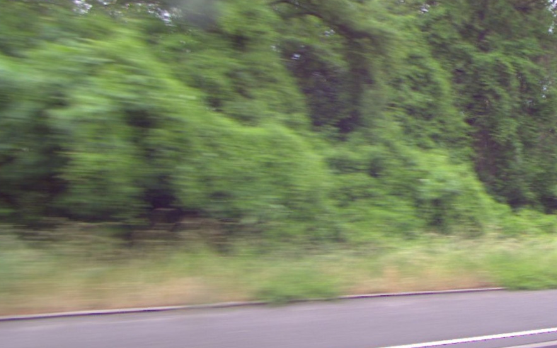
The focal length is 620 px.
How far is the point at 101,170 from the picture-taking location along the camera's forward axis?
8813 mm

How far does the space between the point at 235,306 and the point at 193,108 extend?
12.5ft

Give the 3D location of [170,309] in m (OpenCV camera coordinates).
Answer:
(-1.25, 1.56, 7.57)

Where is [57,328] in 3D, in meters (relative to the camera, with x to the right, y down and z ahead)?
(-2.22, 1.52, 6.68)

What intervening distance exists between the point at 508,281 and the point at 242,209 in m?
4.62

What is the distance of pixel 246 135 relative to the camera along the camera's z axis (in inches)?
434

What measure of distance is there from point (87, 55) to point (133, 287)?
331 centimetres

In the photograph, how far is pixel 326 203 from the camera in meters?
11.4

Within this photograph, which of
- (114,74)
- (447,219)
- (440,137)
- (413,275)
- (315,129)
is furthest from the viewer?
(440,137)

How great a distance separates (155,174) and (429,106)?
1220cm

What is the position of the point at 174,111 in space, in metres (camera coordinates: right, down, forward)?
(-1.48, -0.87, 9.65)

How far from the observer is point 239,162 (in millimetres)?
10789

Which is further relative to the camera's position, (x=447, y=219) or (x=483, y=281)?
(x=447, y=219)

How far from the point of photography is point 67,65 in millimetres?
8946

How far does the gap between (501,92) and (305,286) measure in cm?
1423

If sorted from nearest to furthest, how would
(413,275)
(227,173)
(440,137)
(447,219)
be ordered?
(413,275), (227,173), (447,219), (440,137)

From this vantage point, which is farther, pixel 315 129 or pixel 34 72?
pixel 315 129

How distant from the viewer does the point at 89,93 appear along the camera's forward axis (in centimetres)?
866

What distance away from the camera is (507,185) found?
20758 millimetres

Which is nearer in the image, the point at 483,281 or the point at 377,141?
the point at 483,281

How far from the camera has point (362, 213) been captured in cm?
1206

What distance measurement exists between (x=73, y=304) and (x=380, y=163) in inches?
311

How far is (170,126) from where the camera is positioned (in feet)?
32.1
